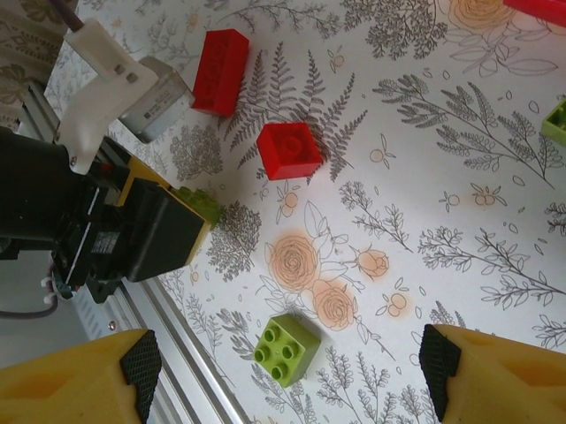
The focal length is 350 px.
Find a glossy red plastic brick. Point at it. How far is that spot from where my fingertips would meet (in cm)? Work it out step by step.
Where the fingertips would meet: pixel (289, 343), depth ≈ 9.3 cm
Glossy red plastic brick: pixel (225, 50), depth ≈ 26.7 cm
Forward = object depth − fingertip depth = 26.7 − 9.3 = 17.4 cm
Right of the fingertips ≈ -4.8 cm
Down from the fingertips ≈ -16.1 cm
Total distance = √(forward² + right² + down²) = √(17.4² + (-4.8)² + (-16.1)²) = 24.2 cm
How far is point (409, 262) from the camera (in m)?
0.196
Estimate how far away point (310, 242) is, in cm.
23.4
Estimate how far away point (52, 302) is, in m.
0.422
